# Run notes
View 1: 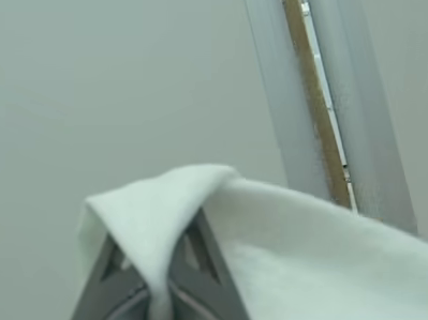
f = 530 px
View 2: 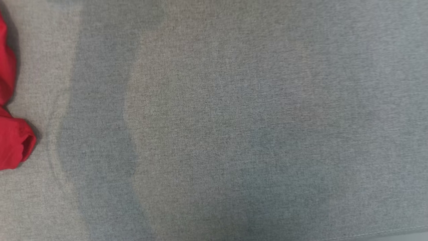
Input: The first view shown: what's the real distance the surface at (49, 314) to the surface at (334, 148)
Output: About 266 mm
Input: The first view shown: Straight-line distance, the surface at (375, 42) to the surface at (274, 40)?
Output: About 78 mm
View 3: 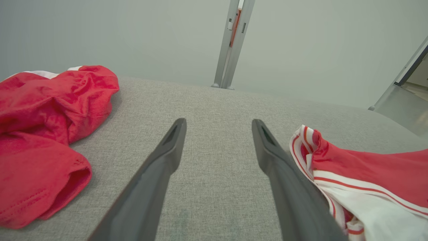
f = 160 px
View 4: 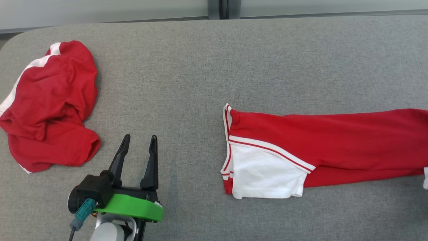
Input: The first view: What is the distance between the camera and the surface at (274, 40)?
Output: About 455 mm
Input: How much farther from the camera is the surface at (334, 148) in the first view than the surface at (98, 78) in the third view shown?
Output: 190 mm
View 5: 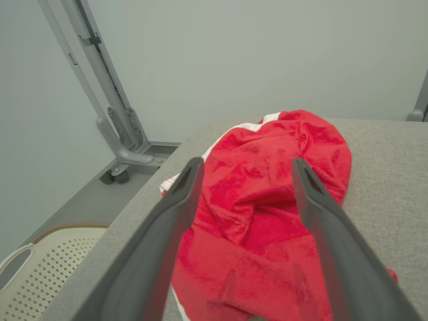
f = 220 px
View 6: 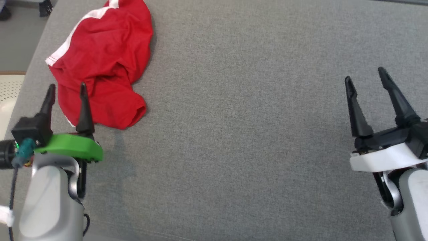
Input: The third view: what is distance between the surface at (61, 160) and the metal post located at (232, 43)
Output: About 640 mm
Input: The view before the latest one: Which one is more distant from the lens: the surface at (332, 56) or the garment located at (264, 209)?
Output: The surface at (332, 56)
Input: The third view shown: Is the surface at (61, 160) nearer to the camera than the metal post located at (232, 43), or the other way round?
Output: The surface at (61, 160)
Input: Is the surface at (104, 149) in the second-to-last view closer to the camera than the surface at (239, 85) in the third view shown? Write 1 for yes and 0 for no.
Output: 0
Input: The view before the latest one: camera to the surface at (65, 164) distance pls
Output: About 748 mm
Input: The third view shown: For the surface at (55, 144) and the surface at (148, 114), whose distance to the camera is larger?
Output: The surface at (148, 114)
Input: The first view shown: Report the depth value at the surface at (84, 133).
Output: About 400 mm
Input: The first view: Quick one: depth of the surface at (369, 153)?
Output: About 442 mm
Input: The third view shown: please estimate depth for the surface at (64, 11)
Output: About 513 mm
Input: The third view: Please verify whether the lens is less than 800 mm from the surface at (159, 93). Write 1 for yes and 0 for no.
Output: 1
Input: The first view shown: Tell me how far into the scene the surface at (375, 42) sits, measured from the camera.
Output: About 436 mm
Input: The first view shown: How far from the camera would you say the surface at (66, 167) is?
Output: About 394 mm
